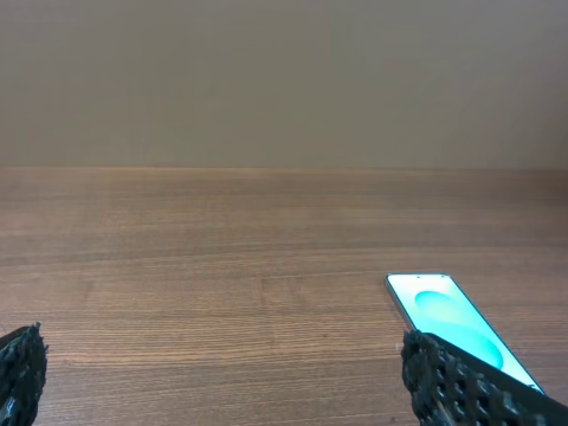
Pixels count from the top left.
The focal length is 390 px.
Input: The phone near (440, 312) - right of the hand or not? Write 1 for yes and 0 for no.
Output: 1
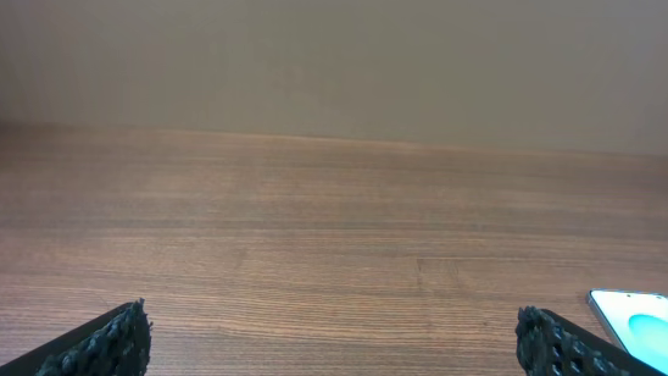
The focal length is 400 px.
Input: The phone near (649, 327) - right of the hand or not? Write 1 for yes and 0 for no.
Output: 1
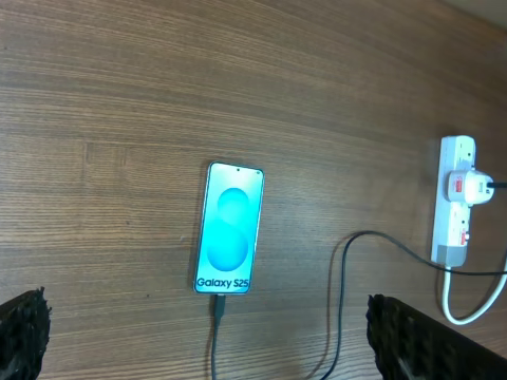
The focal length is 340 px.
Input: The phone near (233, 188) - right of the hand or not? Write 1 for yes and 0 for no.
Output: 1
